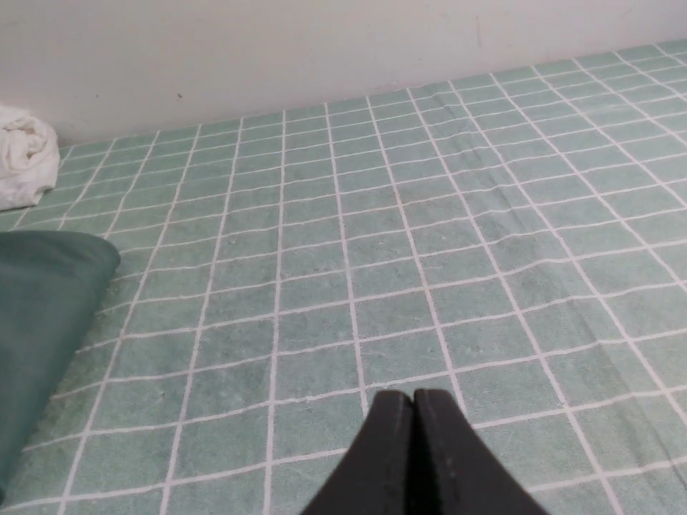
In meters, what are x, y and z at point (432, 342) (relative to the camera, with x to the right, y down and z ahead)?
(0.051, 0.049, 0.368)

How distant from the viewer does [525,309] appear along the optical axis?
378mm

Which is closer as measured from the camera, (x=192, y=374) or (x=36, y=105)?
(x=192, y=374)

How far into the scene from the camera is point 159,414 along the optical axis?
1.175ft

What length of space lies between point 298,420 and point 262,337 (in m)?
0.077

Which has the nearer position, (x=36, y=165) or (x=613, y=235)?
(x=613, y=235)

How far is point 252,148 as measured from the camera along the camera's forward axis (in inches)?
26.32

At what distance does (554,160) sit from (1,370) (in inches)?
16.54

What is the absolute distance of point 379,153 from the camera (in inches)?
23.93

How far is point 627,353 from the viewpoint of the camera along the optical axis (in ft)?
1.090

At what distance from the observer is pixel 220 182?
61.0 centimetres

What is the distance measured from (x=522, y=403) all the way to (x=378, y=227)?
0.678 ft

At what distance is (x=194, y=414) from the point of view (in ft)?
1.160

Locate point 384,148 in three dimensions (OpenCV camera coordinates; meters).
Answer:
(0.039, -0.104, 0.616)

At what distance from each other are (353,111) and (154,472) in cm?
48.3

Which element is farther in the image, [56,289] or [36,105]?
[36,105]

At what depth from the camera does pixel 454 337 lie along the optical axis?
36.8cm
